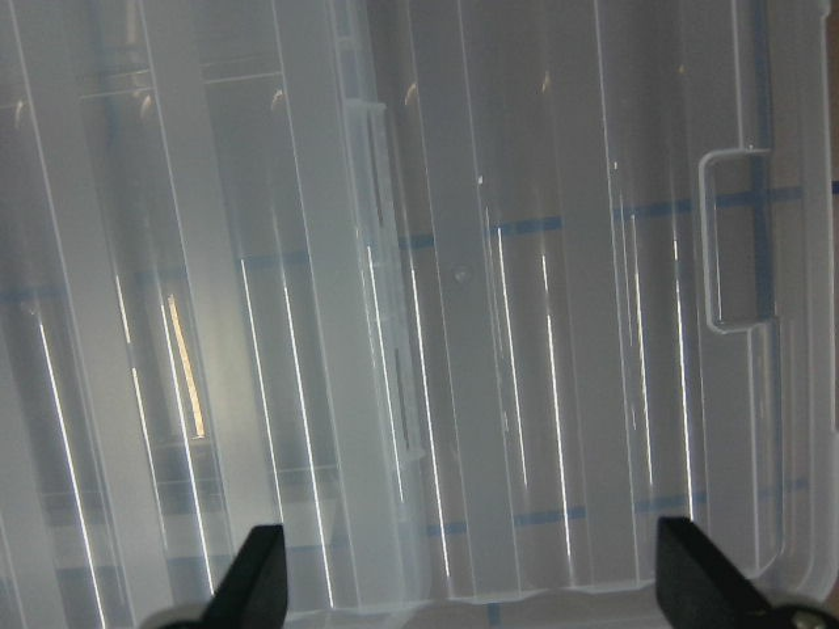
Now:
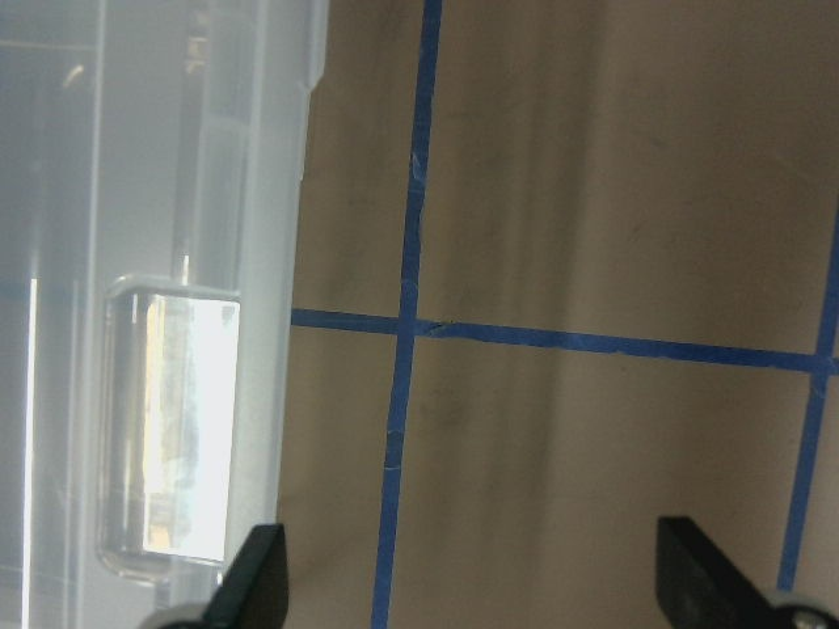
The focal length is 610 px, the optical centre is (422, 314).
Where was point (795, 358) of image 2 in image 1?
[736, 196]
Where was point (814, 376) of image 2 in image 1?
[753, 207]
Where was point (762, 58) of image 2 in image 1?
out of view
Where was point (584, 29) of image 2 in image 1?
out of view
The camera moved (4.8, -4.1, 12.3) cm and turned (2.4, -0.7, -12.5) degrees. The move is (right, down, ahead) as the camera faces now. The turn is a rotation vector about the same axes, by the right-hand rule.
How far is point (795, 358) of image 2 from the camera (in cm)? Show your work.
Match in image 1: (736, 196)
Lens distortion: small
Corrected for the turn = (736, 196) rotated by (-2.4, 0.7, 12.5) degrees = (759, 293)
Parallax in y = 293 − 358 = -65 px
Pixels from centre = 293 − 314 = -21 px
Depth = (focal length × move down − pixels from centre × move ahead) ÷ parallax = (610 × (-4.1) − (-21) × 12.3) ÷ (-65) = (-2501 − (-258.3)) ÷ (-65) = -2242.7 ÷ (-65) = 34.5 cm
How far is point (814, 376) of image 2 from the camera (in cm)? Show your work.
Match in image 1: (753, 207)
Lens distortion: small
Corrected for the turn = (753, 207) rotated by (-2.4, 0.7, 12.5) degrees = (774, 307)
Parallax in y = 307 − 376 = -69 px
Pixels from centre = 307 − 314 = -7 px
Depth = (focal length × move down − pixels from centre × move ahead) ÷ parallax = (610 × (-4.1) − (-7) × 12.3) ÷ (-69) = (-2501 − (-86.1)) ÷ (-69) = -2414.9 ÷ (-69) = 35.0 cm
